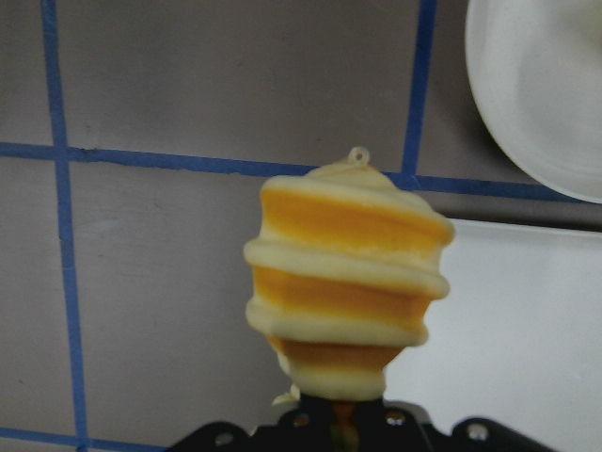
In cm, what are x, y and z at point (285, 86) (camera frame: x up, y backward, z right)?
(9.0, -27.8, -1.1)

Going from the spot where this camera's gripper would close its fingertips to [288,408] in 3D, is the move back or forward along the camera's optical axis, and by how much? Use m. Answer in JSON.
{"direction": "back", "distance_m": 0.037}

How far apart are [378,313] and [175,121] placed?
0.696ft

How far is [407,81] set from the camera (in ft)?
0.894

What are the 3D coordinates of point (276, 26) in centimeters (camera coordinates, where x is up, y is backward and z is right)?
(12.4, -26.9, -1.6)

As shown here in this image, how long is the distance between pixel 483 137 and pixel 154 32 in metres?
0.219

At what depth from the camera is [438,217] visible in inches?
5.63

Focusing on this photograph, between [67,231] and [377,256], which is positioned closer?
[377,256]

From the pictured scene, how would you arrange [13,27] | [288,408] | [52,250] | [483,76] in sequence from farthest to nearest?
[52,250]
[13,27]
[483,76]
[288,408]

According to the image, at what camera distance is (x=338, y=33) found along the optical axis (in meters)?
0.268

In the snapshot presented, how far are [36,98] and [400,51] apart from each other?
9.43 inches

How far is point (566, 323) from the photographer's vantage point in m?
0.303

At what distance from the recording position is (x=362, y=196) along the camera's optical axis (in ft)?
0.427

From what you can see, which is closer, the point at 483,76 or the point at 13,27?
the point at 483,76

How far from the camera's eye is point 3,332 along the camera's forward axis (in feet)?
1.112

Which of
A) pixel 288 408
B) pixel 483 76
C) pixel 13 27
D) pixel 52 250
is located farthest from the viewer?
pixel 52 250

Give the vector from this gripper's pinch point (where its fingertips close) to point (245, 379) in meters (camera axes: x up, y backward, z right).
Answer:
(-0.059, -0.175, -0.056)

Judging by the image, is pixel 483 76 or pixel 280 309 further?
pixel 483 76

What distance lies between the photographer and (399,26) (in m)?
0.265

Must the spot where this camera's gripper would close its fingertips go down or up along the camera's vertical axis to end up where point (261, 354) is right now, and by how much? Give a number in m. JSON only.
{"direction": "down", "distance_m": 0.038}

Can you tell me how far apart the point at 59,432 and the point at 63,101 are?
268 millimetres

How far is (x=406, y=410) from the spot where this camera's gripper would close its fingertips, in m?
0.044

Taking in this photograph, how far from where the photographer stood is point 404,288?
13.2 centimetres

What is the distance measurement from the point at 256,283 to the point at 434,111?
19.3 centimetres

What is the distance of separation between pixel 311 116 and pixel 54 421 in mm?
323

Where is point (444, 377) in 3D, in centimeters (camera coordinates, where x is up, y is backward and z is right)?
(-11.0, -32.0, 10.4)

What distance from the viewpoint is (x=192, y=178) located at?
11.71 inches
